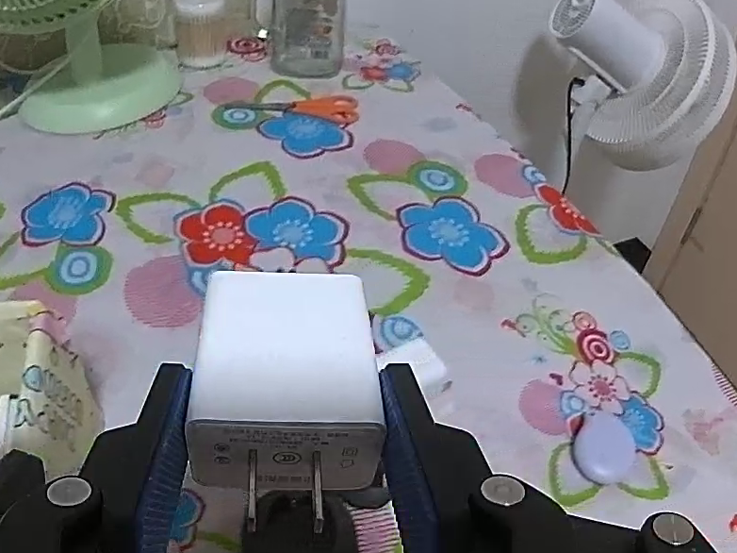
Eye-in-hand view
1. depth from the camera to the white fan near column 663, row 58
65.1 centimetres
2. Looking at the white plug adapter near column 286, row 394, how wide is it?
3.7 centimetres
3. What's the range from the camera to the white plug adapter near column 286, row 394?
11.0 centimetres
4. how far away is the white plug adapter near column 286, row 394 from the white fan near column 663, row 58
80.2 centimetres
